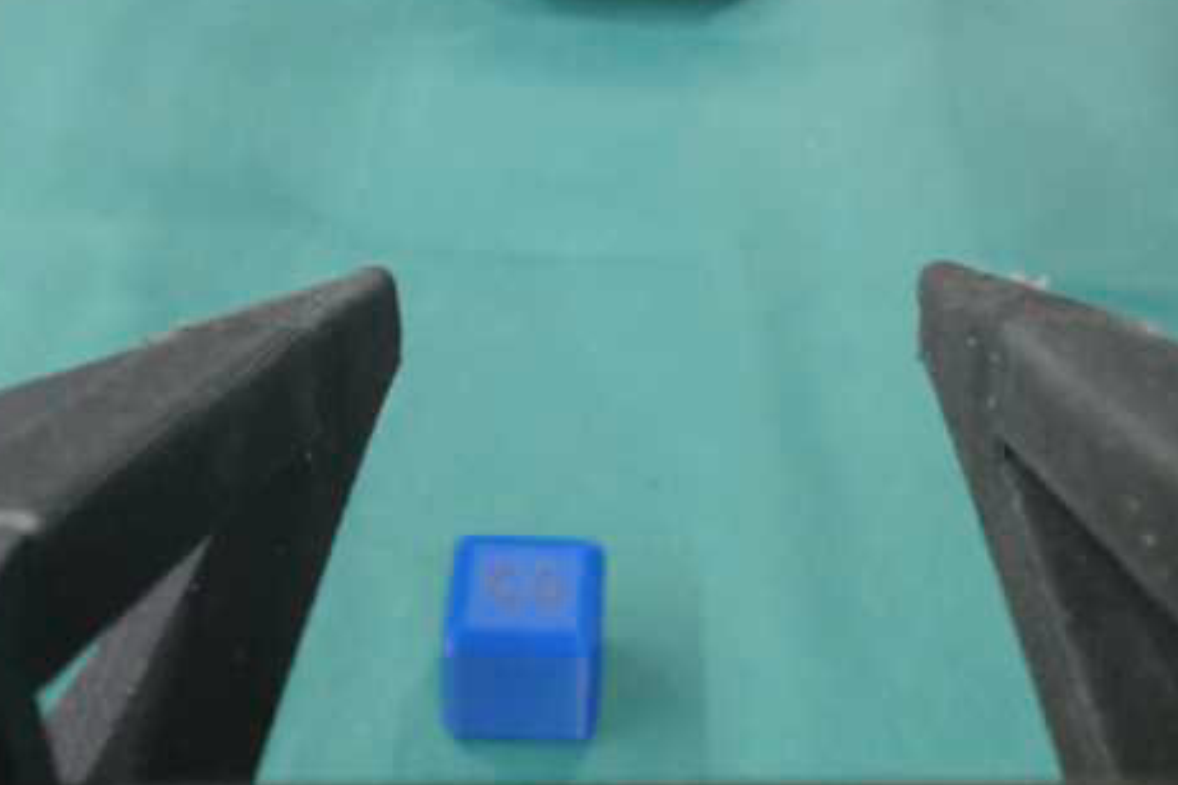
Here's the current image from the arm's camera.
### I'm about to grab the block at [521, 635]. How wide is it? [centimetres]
3.9

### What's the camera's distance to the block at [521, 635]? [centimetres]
40.8

